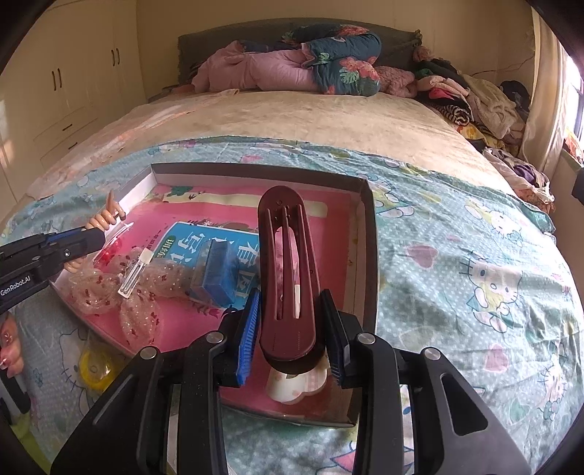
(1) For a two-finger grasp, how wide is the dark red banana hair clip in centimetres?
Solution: around 3.0 centimetres
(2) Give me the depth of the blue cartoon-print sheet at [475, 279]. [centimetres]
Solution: around 16.8 centimetres
